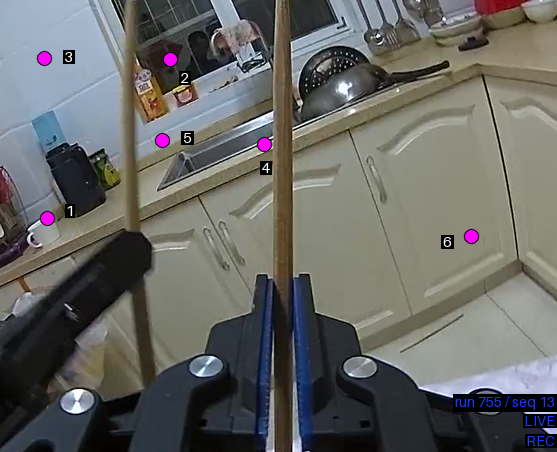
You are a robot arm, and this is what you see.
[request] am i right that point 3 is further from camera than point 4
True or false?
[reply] true
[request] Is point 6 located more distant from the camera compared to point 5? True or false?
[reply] false
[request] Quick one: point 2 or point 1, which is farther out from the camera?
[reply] point 2
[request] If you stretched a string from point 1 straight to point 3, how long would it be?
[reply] 2.3 feet
